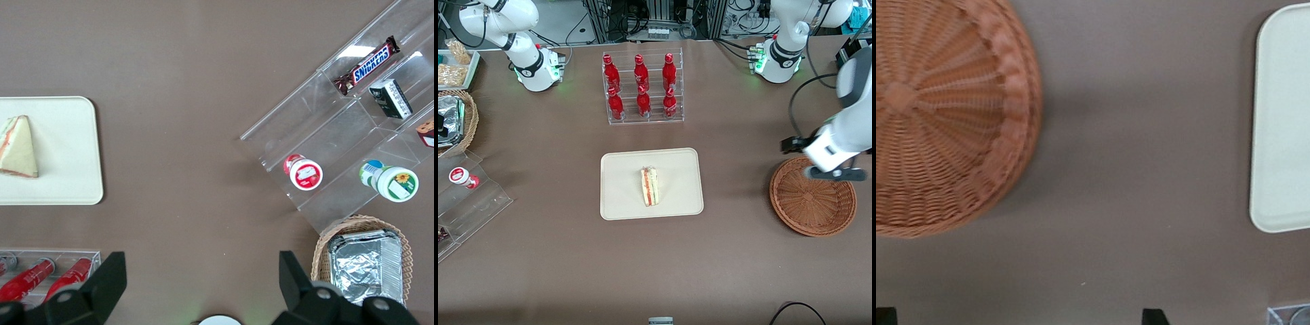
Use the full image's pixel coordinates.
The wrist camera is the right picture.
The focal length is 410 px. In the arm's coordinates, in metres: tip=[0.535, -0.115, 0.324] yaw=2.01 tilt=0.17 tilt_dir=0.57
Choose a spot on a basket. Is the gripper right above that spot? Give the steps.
Basket: at (886, 81)
Spot straight below the gripper: (1033, 145)
Offset right in the picture ≈ -0.154 m
Offset up in the picture ≈ 0.062 m
Picture right, in the arm's axes = (cos(yaw), sin(yaw)) = (cos(2.01), sin(2.01)) = (-0.425, 0.905)
Picture up, in the arm's axes = (-sin(yaw), cos(yaw)) = (-0.905, -0.425)
Move = offset right × picture right + offset up × picture up = -0.154 × (-0.425, 0.905) + 0.062 × (-0.905, -0.425) = (0.009, -0.166) m
New position = tip + move = (0.535, -0.115) + (0.009, -0.166) = (0.544, -0.281) m
Distance to move = √(0.009² + (-0.166)²) = 0.166 m
Lined up (within 0.02 m)? 0.166 ≥ 0.02, so no
